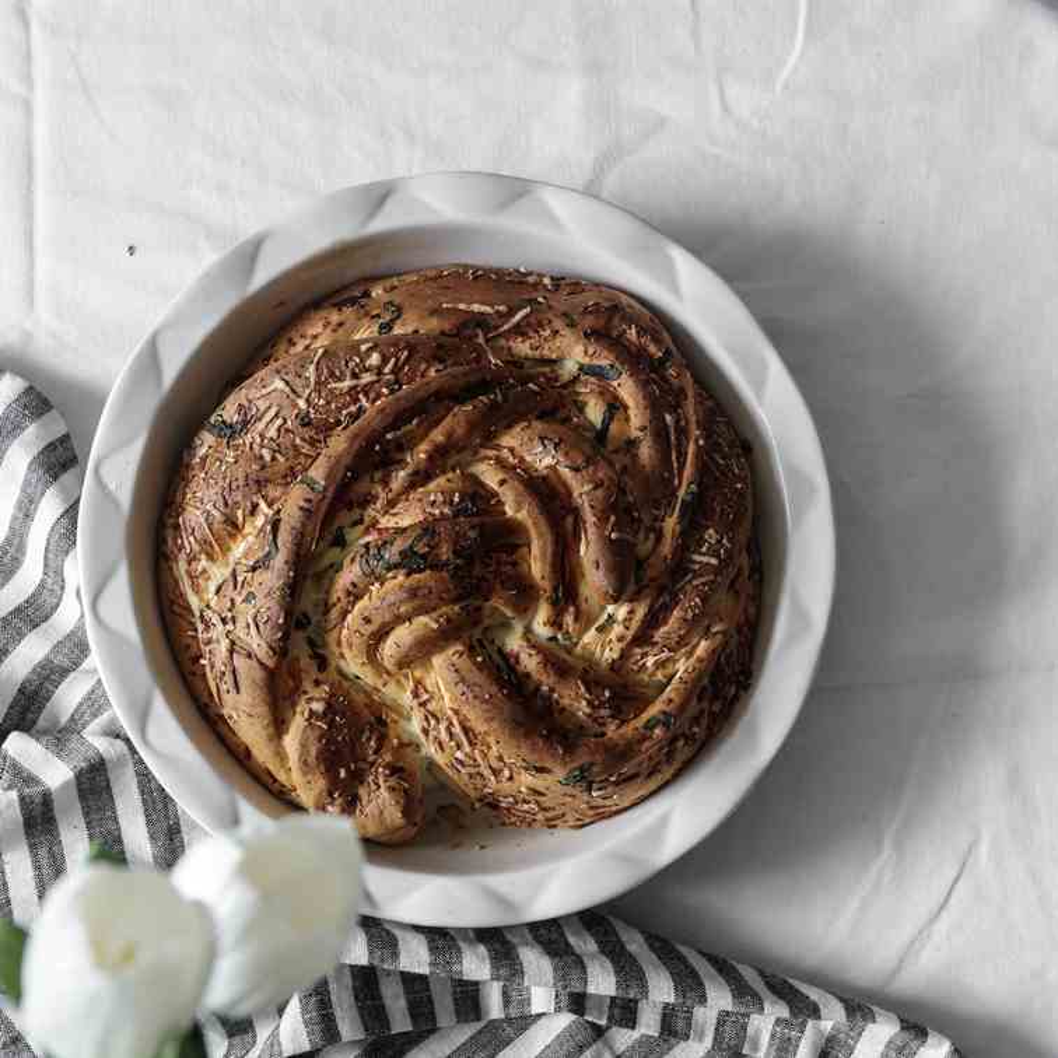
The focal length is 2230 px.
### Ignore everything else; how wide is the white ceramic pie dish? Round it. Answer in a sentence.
The white ceramic pie dish has a width of 11 inches.

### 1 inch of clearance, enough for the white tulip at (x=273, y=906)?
Nope.

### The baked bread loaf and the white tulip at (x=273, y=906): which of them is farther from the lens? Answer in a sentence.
As for the baked bread loaf and the white tulip at (x=273, y=906), the farther away is the baked bread loaf.

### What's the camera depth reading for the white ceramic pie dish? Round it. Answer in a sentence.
The camera sees the white ceramic pie dish at a depth of 35 inches.

